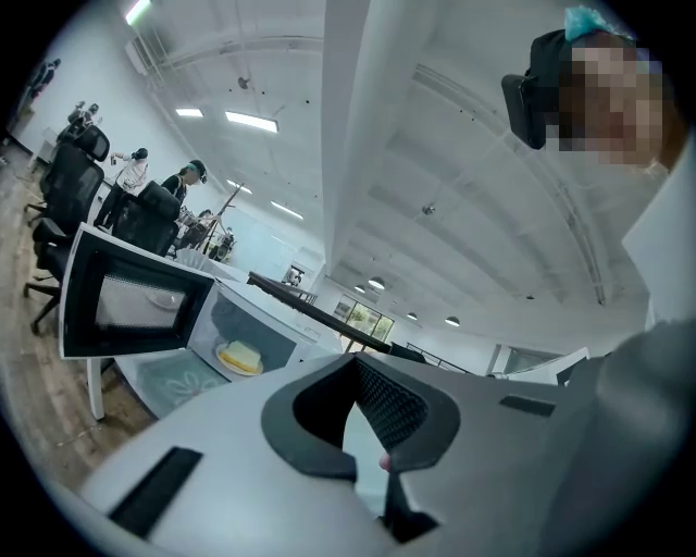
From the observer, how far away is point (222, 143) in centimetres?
298.8

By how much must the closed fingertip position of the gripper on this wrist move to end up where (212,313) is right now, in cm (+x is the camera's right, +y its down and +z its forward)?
(-46.2, 7.2, 33.9)

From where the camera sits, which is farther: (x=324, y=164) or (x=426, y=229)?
(x=426, y=229)

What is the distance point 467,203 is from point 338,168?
2378 millimetres

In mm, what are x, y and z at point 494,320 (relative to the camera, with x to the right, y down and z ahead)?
(4685, 1424, 4199)

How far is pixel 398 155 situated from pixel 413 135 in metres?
0.425

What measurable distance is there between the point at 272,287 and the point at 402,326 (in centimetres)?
569.9

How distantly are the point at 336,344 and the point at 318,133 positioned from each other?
337.0 cm

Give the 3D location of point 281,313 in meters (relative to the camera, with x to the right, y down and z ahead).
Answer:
(-0.209, 0.116, 0.479)

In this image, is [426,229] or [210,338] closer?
[210,338]

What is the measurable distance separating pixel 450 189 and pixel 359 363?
3182 millimetres

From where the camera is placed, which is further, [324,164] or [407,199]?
[407,199]

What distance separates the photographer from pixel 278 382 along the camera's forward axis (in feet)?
0.235

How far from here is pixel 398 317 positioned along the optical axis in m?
6.025

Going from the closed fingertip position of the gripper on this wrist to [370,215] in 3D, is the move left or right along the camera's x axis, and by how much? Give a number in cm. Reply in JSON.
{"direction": "right", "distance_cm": 51.7}

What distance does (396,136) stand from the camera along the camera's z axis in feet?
6.459

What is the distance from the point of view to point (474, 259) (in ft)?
10.836

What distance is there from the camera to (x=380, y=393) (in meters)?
0.081

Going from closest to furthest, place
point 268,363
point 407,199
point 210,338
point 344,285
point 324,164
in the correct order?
1. point 210,338
2. point 268,363
3. point 324,164
4. point 407,199
5. point 344,285

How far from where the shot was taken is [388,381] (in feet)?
0.251

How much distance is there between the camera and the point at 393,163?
2431 millimetres

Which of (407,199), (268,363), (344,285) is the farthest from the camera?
(344,285)

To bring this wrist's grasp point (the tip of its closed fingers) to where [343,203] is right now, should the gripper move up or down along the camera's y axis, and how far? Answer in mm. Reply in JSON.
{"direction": "up", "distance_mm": 1070}

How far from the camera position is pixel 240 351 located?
42.5 centimetres

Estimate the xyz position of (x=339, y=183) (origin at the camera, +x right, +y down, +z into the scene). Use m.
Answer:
(-0.095, -0.961, 1.562)

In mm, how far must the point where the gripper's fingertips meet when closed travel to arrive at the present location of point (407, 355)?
1168

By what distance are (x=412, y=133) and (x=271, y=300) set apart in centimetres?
274.0
